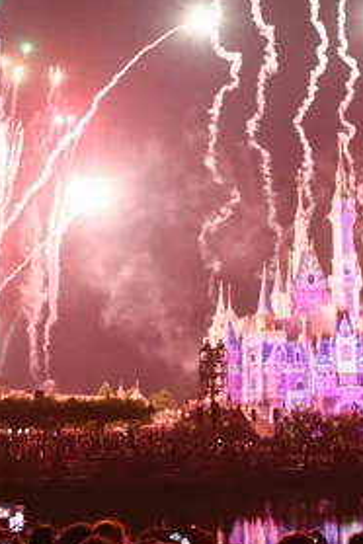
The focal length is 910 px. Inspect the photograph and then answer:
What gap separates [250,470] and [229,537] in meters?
19.4

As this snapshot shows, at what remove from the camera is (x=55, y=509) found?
41.6 meters

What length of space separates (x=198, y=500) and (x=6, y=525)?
3314 centimetres

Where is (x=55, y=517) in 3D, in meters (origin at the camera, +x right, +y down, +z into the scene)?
(-5.40, 10.63, 39.05)

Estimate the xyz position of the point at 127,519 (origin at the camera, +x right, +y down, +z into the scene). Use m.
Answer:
(-2.21, 10.25, 37.14)

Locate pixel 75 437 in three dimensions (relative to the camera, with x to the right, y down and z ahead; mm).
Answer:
(-6801, 10734, 58518)

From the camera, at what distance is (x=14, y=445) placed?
2056 inches

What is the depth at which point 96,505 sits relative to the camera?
4286 centimetres

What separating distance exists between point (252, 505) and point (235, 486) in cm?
540

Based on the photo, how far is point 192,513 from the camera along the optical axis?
39.2 meters

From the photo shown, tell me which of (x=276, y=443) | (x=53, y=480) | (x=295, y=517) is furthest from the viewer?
(x=276, y=443)

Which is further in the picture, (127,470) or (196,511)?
(127,470)

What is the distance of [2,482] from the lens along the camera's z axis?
45.9 metres

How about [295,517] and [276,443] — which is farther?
[276,443]

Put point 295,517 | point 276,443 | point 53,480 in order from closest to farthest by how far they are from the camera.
1. point 295,517
2. point 53,480
3. point 276,443

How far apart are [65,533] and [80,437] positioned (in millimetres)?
49782

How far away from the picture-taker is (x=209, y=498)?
4576cm

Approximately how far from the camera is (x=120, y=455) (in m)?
50.6

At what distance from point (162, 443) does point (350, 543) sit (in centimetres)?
4758

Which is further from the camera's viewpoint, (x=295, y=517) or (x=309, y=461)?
(x=309, y=461)

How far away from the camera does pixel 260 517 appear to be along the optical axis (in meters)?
37.1

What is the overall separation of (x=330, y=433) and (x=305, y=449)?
6.07 metres

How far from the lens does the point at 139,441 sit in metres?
57.5
